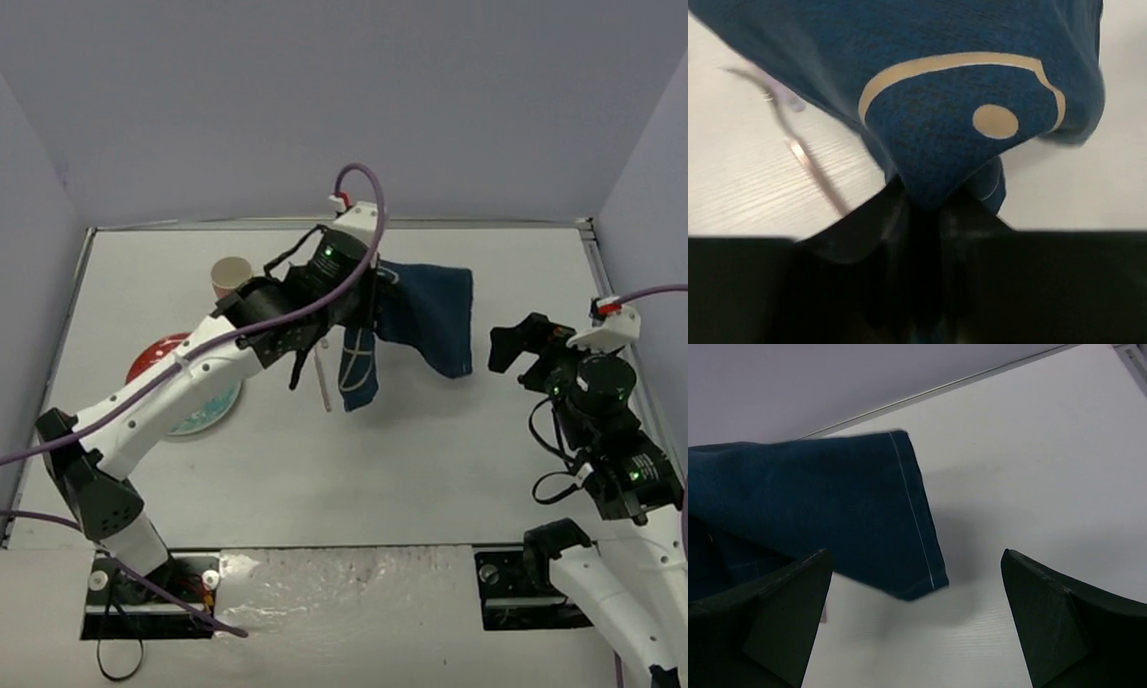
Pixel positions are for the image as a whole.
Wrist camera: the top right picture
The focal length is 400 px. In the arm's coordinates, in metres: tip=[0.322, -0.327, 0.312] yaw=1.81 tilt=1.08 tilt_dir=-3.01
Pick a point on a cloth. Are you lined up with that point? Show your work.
Cloth: pixel (930, 65)
Spot straight below the gripper: (931, 168)
Error right in the picture ≈ -0.005 m
Error up in the picture ≈ 0.030 m
Picture right, in the arm's axes = (cos(yaw), sin(yaw)) = (cos(1.81), sin(1.81)) = (-0.237, 0.972)
Picture up, in the arm's axes = (-sin(yaw), cos(yaw)) = (-0.972, -0.237)
Move = error right · picture right + error up · picture up = -0.005 · (-0.237, 0.972) + 0.030 · (-0.972, -0.237) = (-0.028, -0.012) m
Target = tip + move = (0.322, -0.327) + (-0.028, -0.012) = (0.294, -0.339) m
Distance to move = √((-0.028)² + (-0.012)²) = 0.030 m
Lined up (within 0.02 m)? 0.030 ≥ 0.02, so no
